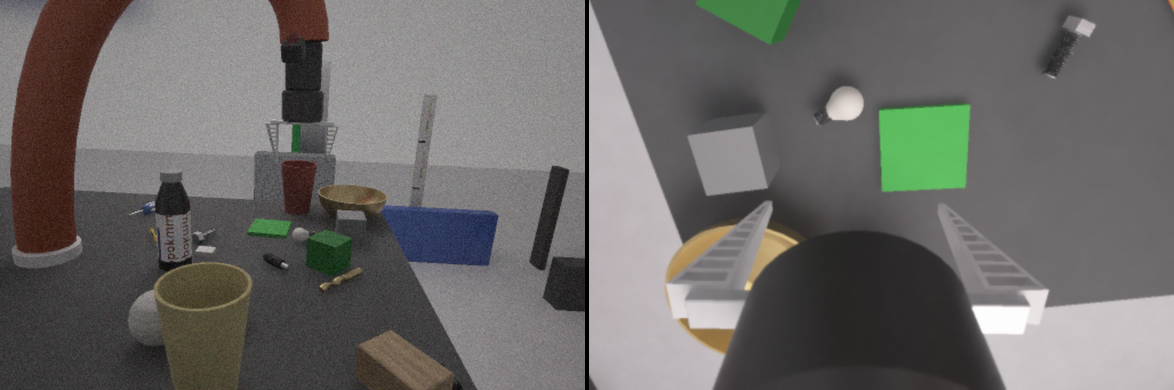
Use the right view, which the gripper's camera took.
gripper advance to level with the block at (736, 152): 3.4 inches.
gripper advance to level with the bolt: 4.6 inches.
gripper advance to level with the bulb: 4.3 inches.
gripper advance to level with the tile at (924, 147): 4.9 inches.
